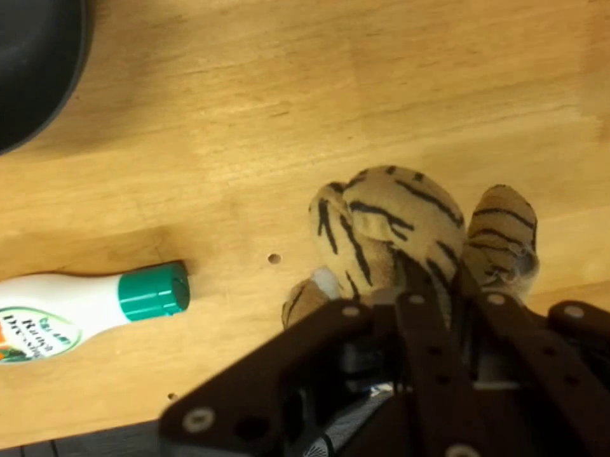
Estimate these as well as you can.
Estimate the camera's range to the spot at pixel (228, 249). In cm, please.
34.8 cm
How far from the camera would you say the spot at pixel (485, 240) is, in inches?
6.7 in
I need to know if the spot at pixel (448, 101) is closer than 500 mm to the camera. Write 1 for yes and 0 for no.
1
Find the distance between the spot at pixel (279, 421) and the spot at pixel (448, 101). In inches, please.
10.1 in
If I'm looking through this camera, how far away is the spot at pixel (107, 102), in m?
0.291 m
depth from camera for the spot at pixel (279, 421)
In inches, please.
3.5 in
